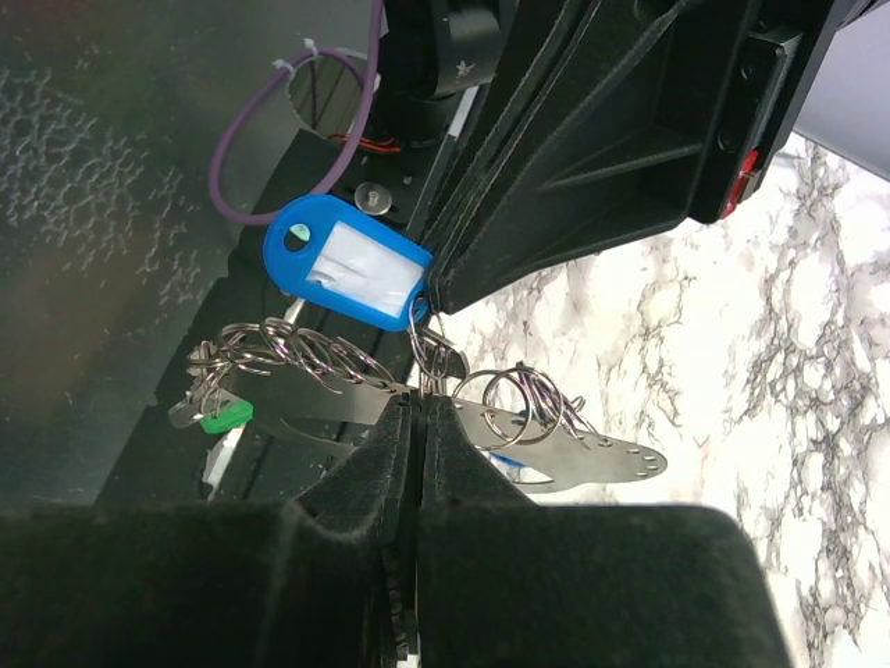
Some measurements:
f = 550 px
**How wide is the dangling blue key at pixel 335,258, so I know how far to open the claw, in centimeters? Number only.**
2.2

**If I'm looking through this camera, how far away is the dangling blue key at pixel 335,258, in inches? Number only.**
4.5

